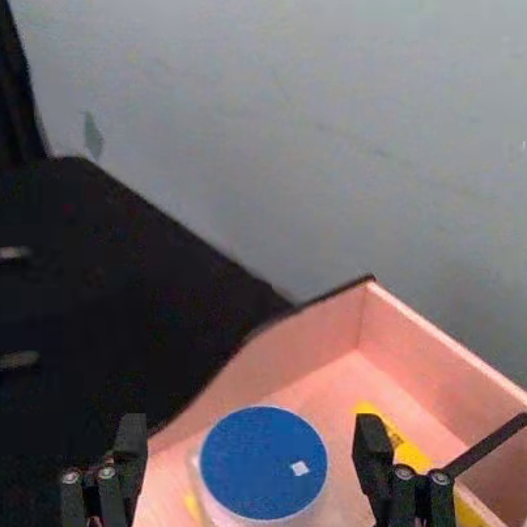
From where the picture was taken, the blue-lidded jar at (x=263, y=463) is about 20.5 centimeters away.
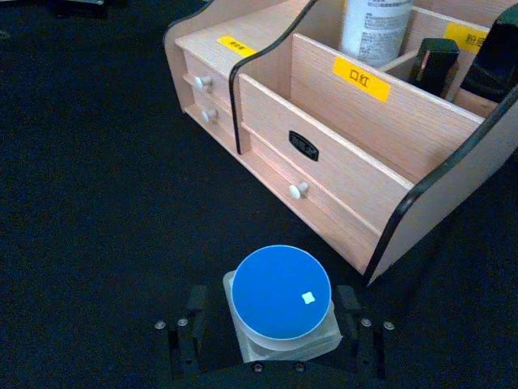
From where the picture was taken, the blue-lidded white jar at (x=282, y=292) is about 17.0 centimeters away.
